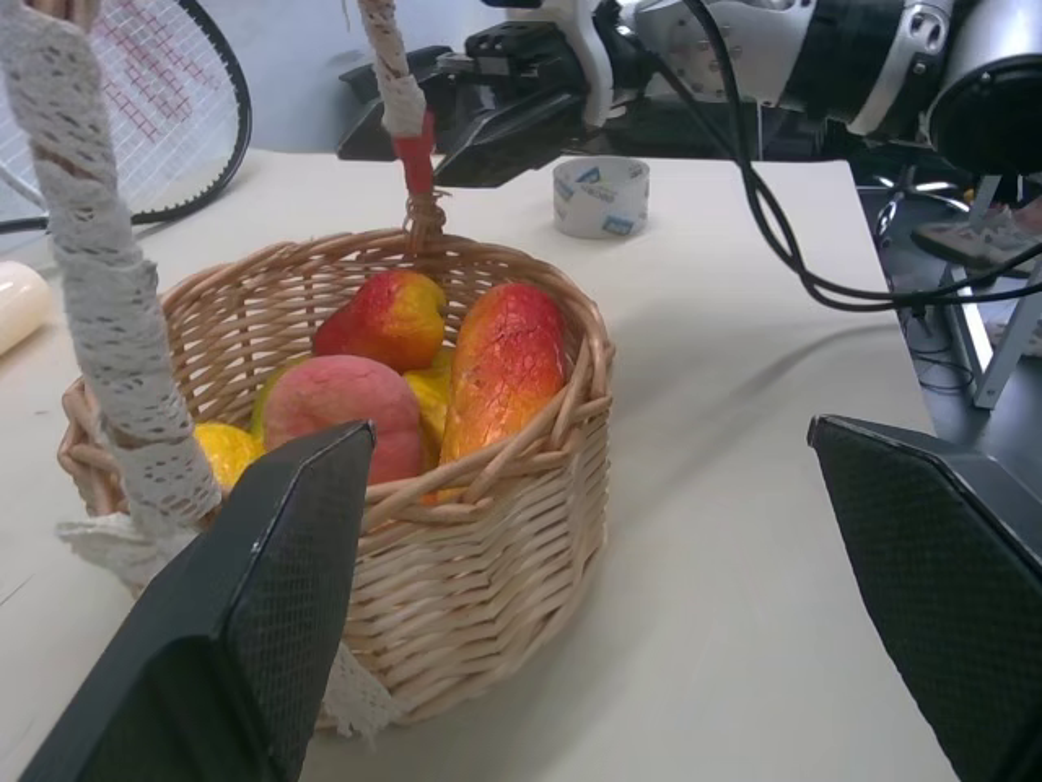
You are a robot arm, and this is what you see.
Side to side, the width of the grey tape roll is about 8.2 cm.
